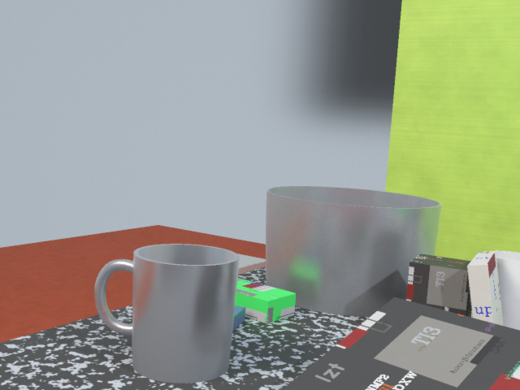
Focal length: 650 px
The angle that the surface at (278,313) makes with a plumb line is 0°.
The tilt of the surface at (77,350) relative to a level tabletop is 0°.
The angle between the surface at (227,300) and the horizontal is 88°.
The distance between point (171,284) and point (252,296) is 20.5 centimeters.
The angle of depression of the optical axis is 6°.
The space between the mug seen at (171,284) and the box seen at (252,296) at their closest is 10.6 centimeters.
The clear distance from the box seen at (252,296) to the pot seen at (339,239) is 2.9 centimeters.
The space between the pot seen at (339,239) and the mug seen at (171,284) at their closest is 17.9 centimeters.
